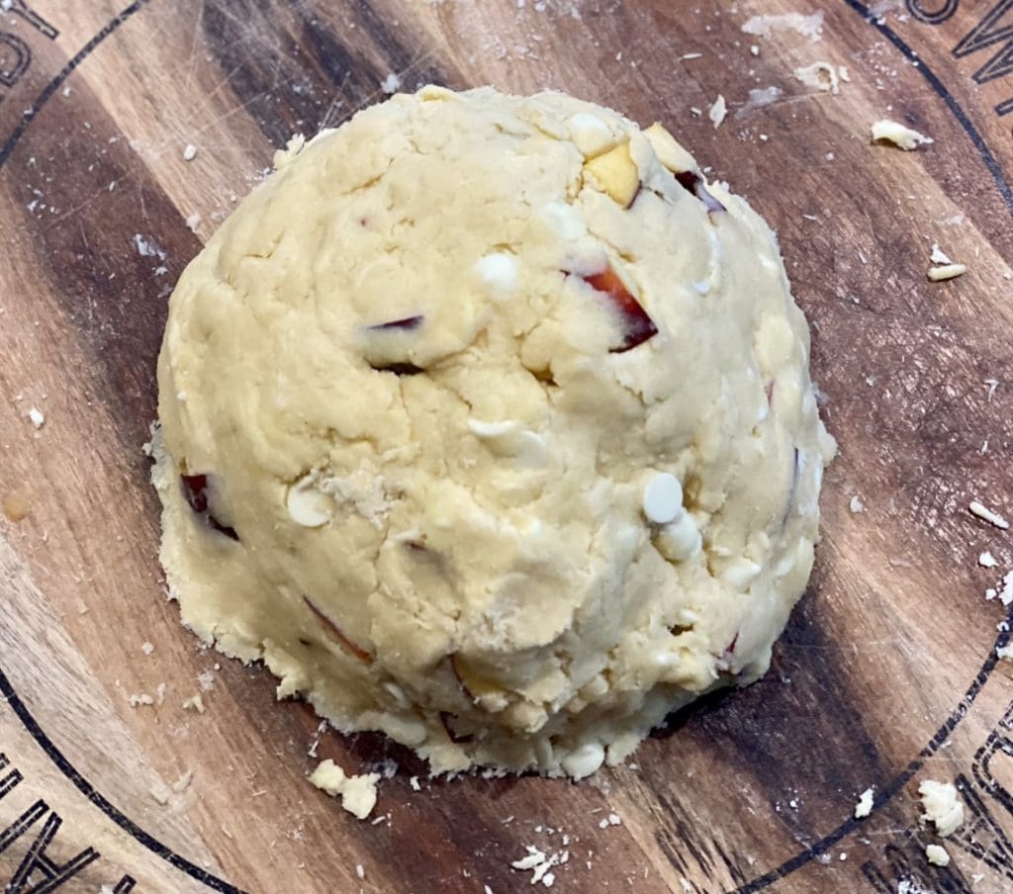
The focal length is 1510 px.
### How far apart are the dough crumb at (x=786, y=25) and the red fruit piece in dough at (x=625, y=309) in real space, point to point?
6.0 inches

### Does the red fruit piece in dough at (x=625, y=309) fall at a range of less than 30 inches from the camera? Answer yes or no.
yes

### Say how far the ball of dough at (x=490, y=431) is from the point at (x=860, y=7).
7.9 inches

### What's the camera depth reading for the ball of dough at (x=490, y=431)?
13.0 inches

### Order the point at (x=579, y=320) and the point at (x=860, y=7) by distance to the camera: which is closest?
the point at (x=579, y=320)

